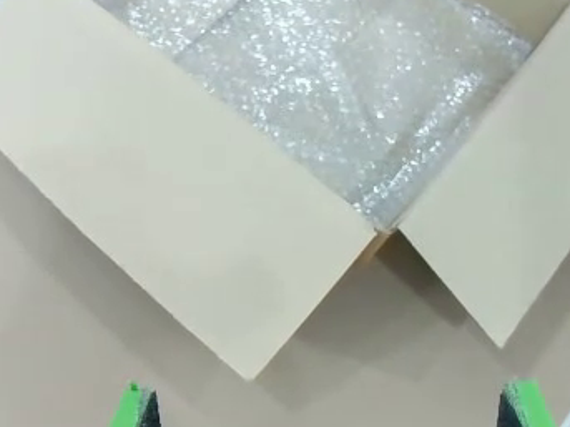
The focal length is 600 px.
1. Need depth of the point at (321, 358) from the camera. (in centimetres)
43.1 centimetres
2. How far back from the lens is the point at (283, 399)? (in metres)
0.422 metres
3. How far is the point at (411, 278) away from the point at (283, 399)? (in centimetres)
13.3 centimetres
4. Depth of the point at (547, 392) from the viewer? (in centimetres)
42.8 centimetres
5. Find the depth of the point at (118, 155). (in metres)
0.390 metres
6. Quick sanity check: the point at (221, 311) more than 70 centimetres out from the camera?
no
